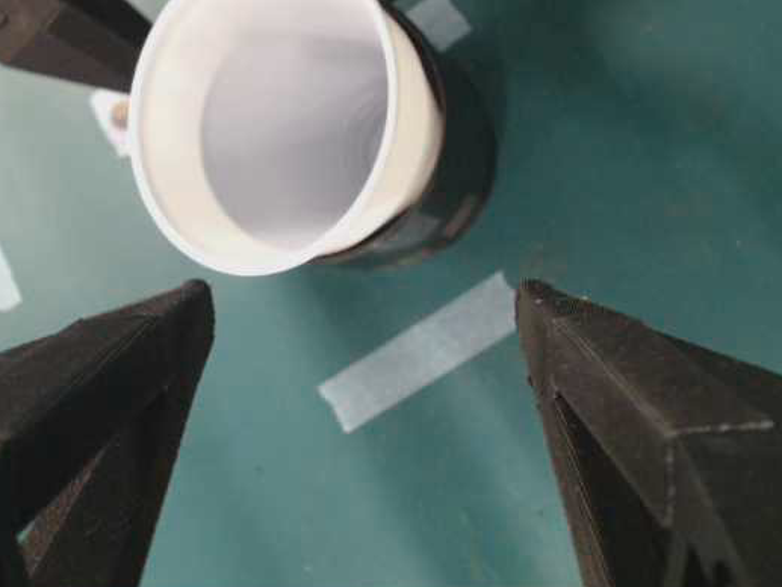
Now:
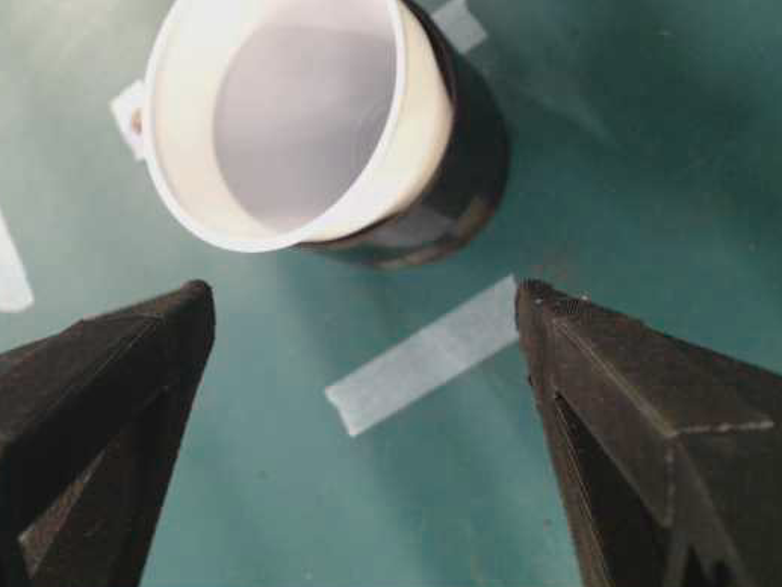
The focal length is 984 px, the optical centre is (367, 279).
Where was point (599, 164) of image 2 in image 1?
[586, 160]
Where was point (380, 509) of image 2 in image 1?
[377, 504]
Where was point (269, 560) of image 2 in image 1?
[270, 555]
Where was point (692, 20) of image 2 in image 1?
[677, 13]
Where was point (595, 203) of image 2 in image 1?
[582, 200]
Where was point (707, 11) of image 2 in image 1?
[692, 4]
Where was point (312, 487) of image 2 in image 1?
[309, 484]
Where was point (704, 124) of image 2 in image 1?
[690, 120]
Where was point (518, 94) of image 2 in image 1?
[503, 89]
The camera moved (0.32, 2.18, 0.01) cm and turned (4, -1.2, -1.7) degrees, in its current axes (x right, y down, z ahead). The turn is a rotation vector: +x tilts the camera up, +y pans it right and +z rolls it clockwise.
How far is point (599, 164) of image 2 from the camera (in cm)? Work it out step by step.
Same point in image 1: (586, 160)
Lens distortion: small
Without the rotation = (586, 160) rotated by (-4, 1.2, 1.7) degrees = (609, 236)
Disparity in y = 236 - 164 = 72 px
Pixels from centre = 236 - 279 = -43 px
Depth = (focal length * move down - pixels from centre * move ahead) / disparity = (984 * 2.18 - (-43) * 0.01) / 72 = (2145.12 - (-0.43)) / 72 = 2145.55 / 72 = 29.8 cm
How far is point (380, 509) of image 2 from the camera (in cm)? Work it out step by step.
Same point in image 1: (377, 504)
Lens distortion: small
Without the rotation = (377, 504) rotated by (-4, 1.2, 1.7) degrees = (390, 578)
Disparity in y = 578 - 509 = 69 px
Pixels from centre = 578 - 279 = 299 px
Depth = (focal length * move down - pixels from centre * move ahead) / disparity = (984 * 2.18 - 299 * 0.01) / 69 = (2145.12 - 2.99) / 69 = 2142.13 / 69 = 31.0 cm
